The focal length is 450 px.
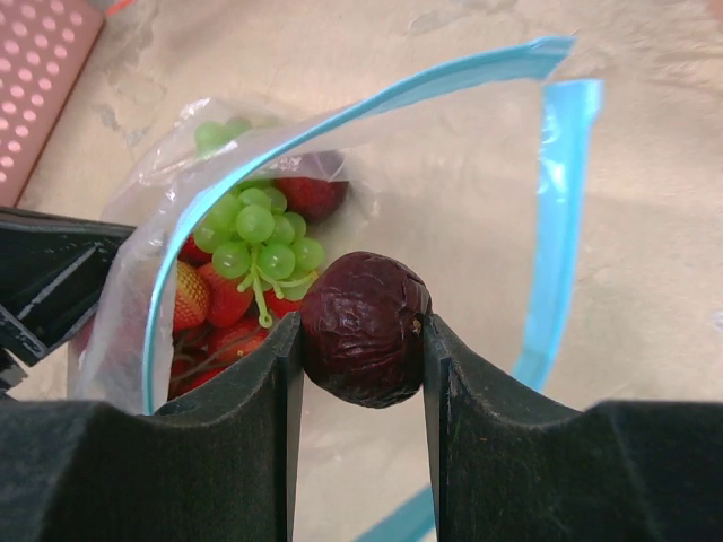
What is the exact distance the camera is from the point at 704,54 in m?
0.22

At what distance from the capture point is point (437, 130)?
0.883ft

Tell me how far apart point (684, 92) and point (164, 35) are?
0.37 meters

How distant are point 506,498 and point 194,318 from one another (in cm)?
22.5

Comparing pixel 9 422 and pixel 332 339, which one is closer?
pixel 9 422

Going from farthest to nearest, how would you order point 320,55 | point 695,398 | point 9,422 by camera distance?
point 320,55 > point 695,398 > point 9,422

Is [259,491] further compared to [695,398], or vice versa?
[695,398]

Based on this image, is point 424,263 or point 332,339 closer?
point 332,339

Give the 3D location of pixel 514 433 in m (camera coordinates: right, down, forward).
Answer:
(0.015, 0.016, 0.046)

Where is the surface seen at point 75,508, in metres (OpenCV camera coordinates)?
(-0.022, 0.017, 0.032)

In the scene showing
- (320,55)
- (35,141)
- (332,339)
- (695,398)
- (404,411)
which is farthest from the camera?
(35,141)

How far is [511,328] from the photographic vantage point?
0.805 feet

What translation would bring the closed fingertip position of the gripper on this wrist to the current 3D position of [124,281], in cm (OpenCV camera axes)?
(-10.4, -1.4, 4.0)

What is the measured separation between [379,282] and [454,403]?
5.6 cm

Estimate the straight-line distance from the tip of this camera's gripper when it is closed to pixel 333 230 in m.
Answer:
0.15

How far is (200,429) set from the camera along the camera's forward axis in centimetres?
4.6

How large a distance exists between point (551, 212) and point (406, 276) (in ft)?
0.47

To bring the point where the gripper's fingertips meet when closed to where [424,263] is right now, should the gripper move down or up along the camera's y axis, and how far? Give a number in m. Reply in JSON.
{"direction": "up", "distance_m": 0.024}

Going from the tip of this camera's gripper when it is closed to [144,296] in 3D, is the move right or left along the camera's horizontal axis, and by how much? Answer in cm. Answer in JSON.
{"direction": "left", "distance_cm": 9.4}

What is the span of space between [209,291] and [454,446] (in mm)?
209

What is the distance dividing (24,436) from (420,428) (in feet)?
0.80

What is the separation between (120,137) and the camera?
14.32 inches

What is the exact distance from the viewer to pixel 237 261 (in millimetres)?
235

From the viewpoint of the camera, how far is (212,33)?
338mm

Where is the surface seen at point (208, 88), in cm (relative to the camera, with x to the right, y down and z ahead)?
(-12.2, -14.3, 33.5)

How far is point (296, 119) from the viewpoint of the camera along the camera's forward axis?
0.30 m

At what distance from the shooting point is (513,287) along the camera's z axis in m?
0.25
